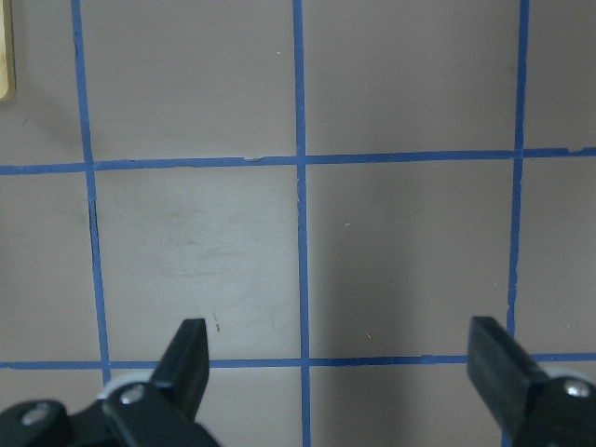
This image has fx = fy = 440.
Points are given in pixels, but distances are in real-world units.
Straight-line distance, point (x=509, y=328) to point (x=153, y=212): 43.1 centimetres.
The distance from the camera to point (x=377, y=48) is 46.6 centimetres.
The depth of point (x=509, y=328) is 50.4 centimetres.
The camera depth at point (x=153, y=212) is 49.6 centimetres.
